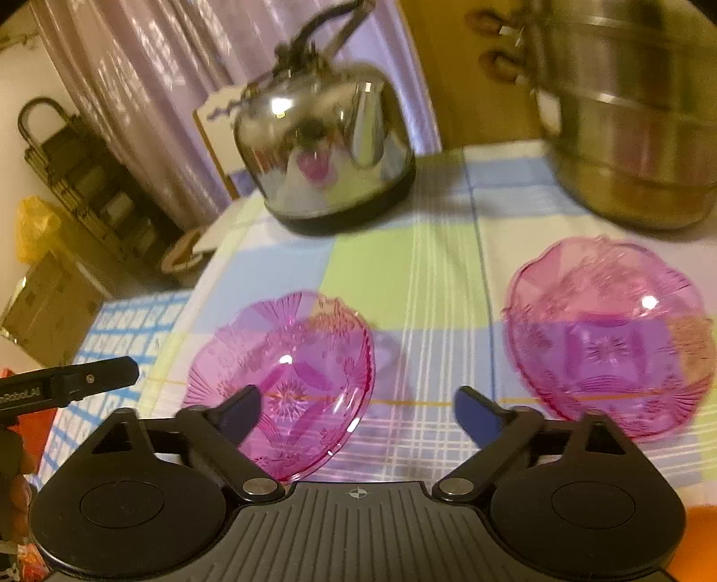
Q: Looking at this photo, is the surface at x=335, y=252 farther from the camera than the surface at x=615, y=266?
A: yes
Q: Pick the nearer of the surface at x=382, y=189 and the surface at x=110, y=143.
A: surface at x=382, y=189
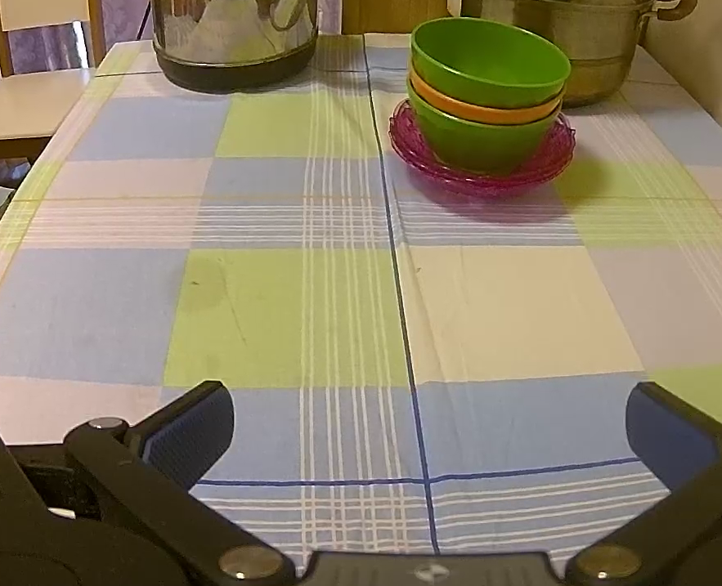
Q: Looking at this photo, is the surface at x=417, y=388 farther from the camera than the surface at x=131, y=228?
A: no
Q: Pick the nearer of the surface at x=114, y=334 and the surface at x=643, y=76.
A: surface at x=114, y=334
